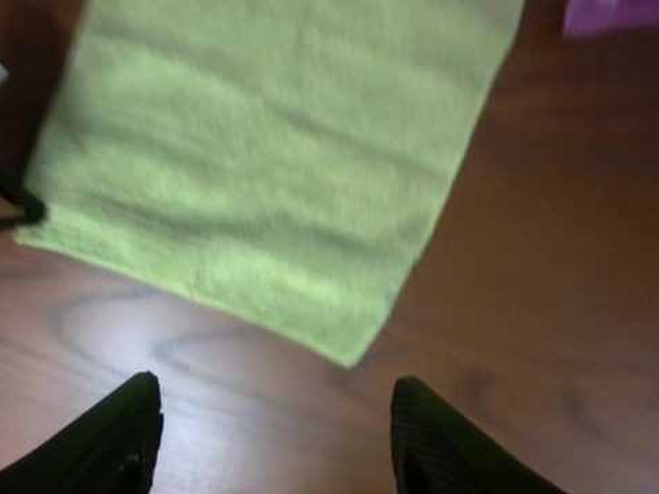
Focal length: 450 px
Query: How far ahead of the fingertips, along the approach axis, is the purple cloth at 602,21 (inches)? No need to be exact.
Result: The purple cloth at 602,21: 10 inches.
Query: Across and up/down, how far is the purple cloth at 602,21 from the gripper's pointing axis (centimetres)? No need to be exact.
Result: Go 22 centimetres to the right and 9 centimetres up.
